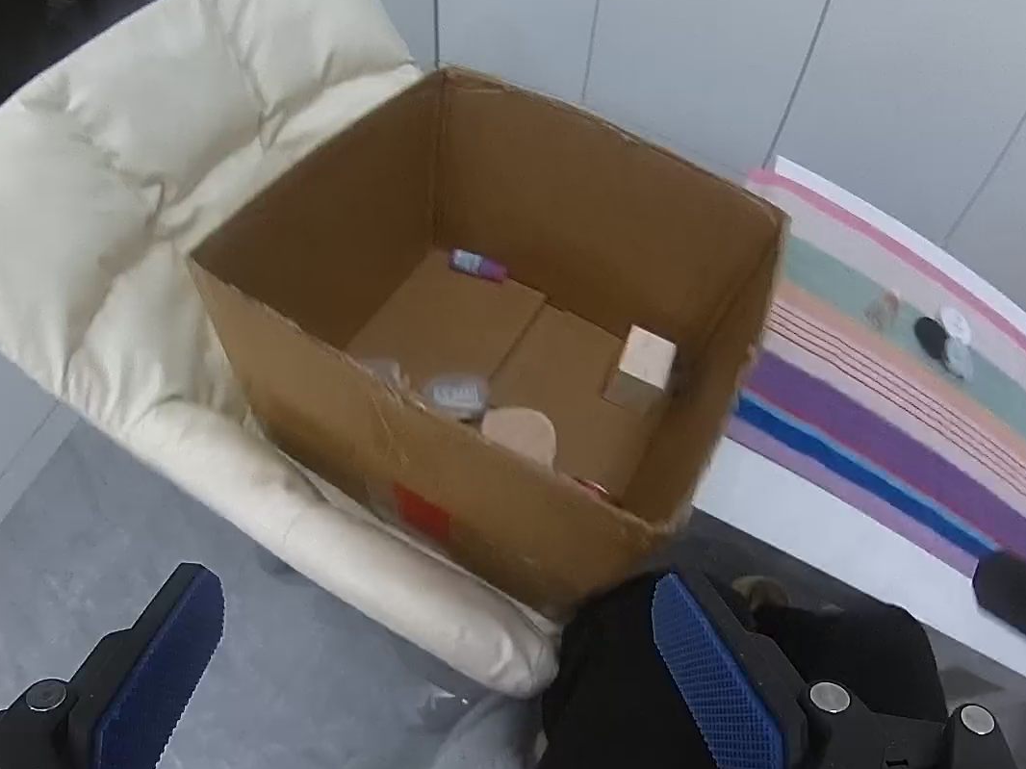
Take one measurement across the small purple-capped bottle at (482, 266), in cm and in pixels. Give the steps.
Actual span ≈ 6.0 cm
Endpoints: (447, 257), (506, 273)
Span in pixels = √((506 - 447)² + (273 - 257)²) = 61 px
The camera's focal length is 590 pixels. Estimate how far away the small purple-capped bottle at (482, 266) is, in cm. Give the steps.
Distance from the camera = focal length × actual span / span in pixels = 590 × 6.0 / 61 = 58.0 cm
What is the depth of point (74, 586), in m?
0.844
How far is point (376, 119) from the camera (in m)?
0.391
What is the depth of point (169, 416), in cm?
39.9
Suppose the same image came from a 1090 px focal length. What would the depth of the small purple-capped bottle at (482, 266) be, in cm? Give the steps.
Distance from the camera = focal length × actual span / span in pixels = 1090 × 6.0 / 61 = 107.2 cm
